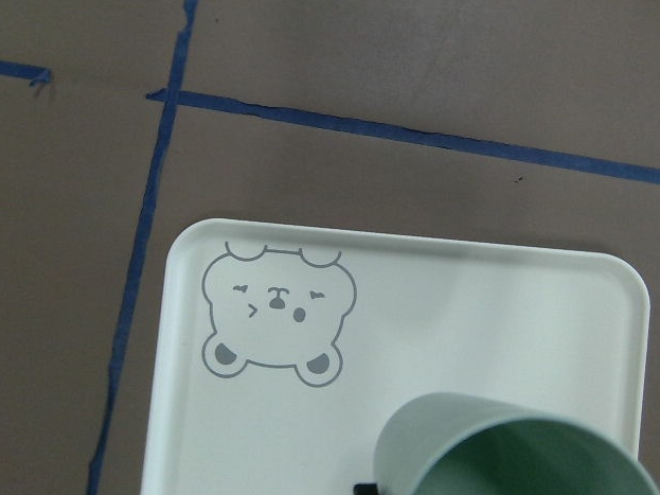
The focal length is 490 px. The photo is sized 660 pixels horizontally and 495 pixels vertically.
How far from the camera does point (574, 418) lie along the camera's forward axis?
1.025ft

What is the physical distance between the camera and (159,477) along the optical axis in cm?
32.3

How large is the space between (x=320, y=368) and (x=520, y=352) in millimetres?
131

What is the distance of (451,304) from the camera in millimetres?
321

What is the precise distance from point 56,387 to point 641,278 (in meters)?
0.396

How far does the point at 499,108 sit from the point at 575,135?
0.175 feet

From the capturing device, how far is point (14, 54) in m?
0.345

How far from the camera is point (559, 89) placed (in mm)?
326

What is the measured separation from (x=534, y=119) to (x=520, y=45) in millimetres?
51

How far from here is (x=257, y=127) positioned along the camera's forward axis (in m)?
0.335

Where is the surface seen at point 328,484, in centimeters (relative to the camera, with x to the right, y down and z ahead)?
(-0.1, 15.5, 32.0)

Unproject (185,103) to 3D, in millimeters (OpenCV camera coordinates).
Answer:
(-99, -99, 338)

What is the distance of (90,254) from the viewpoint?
0.336 meters

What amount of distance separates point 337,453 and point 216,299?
12.9 centimetres

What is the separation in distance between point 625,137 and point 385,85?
16.3cm

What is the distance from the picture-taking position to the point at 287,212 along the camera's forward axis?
0.331 metres

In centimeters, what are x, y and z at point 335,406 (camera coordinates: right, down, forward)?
(0.3, 10.5, 32.2)

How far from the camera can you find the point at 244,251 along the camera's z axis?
329 mm
